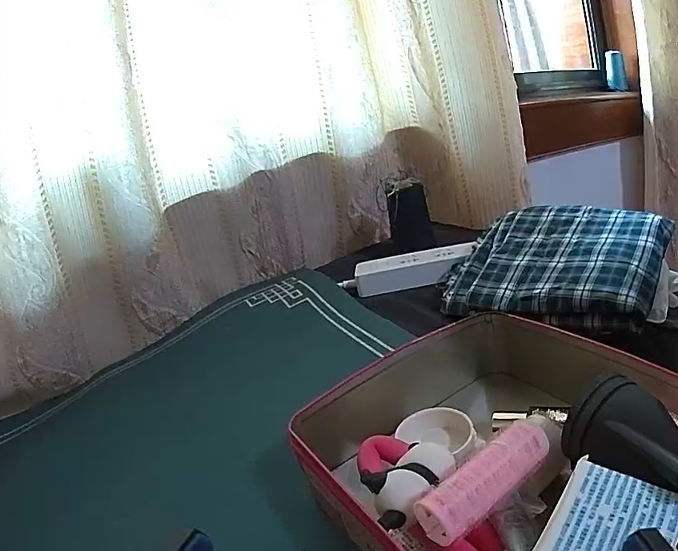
(1) Can you tell if the green mat at column 50, row 466 is more than 17 cm away from the camera?
Solution: yes
(2) Please give distance of the green mat at column 50, row 466 from the tabletop at column 90, row 466. Give it in centimeters.
Solution: approximately 6.7 cm
(3) depth of the spot at pixel column 649, row 522
Give it in centimeters.
Solution: approximately 13.6 cm
(4) Which one is closer up, the tabletop at column 90, row 466 or the spot at pixel column 292, row 478?
Solution: the spot at pixel column 292, row 478
